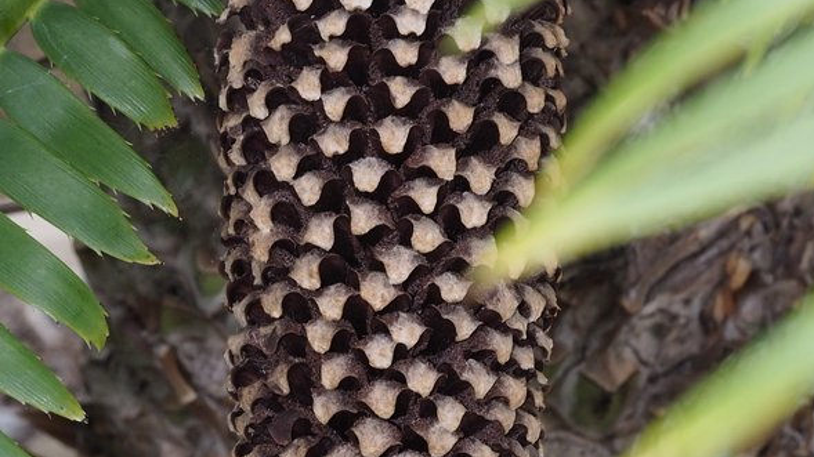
<question>real length of the narrow green leaflet located at (101, 62)?
a. 3.4 centimeters
b. 5.3 centimeters</question>
<answer>b</answer>
<question>depth of the narrow green leaflet located at (101, 62)
a. 66.1 centimeters
b. 647.6 centimeters
c. 141.4 centimeters
d. 302.6 centimeters</question>
<answer>a</answer>
